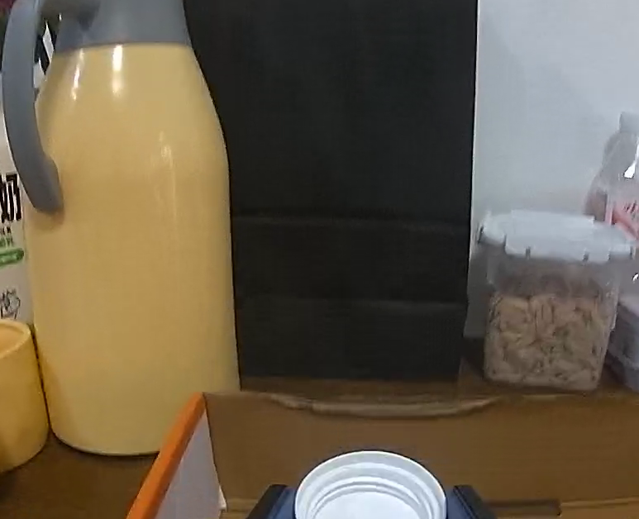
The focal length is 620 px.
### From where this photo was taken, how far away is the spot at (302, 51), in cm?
45.1

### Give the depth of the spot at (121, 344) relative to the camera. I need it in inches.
13.9

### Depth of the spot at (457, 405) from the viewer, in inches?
11.4

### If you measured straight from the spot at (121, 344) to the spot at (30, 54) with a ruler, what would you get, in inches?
6.9

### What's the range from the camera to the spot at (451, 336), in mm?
469

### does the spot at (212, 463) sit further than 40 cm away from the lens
no

